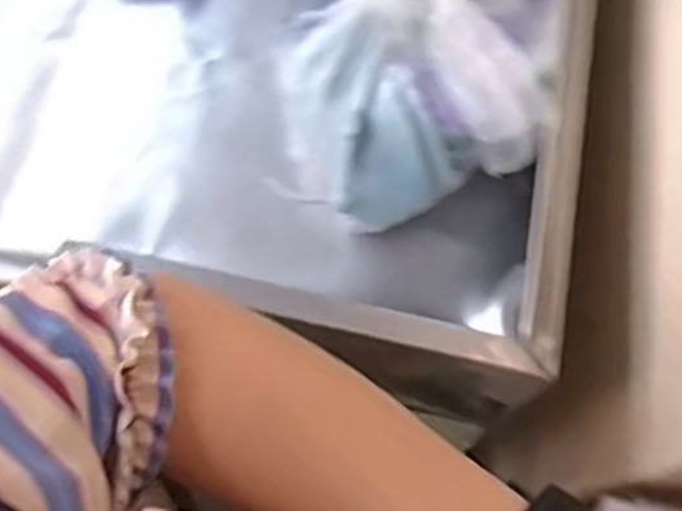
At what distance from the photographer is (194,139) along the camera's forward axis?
77.6 cm

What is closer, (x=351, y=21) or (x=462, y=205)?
(x=351, y=21)

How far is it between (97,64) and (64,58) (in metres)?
0.036

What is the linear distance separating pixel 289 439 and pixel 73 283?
0.358 ft

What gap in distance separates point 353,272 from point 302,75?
18.2 centimetres

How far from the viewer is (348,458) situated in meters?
0.287

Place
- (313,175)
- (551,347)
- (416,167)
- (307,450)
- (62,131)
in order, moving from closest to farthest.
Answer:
1. (307,450)
2. (551,347)
3. (416,167)
4. (313,175)
5. (62,131)

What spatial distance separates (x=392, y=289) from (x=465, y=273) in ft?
0.214

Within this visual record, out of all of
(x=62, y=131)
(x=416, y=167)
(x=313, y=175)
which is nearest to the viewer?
(x=416, y=167)

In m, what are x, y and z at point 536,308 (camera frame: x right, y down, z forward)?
(0.123, 0.031, 0.498)

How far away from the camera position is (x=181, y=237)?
728mm

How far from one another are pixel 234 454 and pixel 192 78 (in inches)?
22.67

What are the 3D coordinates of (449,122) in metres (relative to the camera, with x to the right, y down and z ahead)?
(0.084, -0.103, 0.589)

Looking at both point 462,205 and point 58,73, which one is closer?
point 462,205

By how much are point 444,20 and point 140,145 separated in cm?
35.6

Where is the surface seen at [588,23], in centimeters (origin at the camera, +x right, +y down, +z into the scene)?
(18.4, -17.2, 55.7)

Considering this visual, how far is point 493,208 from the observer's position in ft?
2.281

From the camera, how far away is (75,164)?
800mm

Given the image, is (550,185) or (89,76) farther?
(89,76)

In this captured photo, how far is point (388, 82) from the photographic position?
606 mm

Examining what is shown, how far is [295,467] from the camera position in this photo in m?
0.284

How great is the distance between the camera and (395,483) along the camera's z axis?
0.287 meters

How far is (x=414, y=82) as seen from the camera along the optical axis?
0.602 metres
